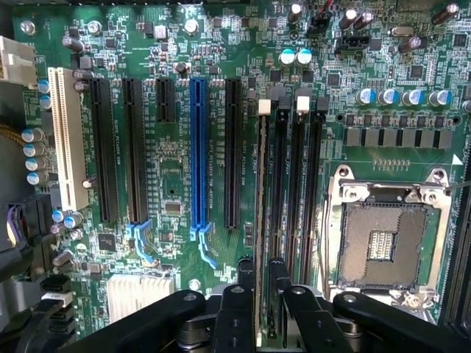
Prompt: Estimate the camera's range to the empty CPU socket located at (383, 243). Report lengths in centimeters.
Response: 18.3

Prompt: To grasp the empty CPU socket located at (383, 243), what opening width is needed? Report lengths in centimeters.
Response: 4.7

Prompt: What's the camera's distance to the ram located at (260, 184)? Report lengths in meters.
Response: 0.179

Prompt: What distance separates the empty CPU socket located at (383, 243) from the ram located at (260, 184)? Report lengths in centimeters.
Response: 8.7

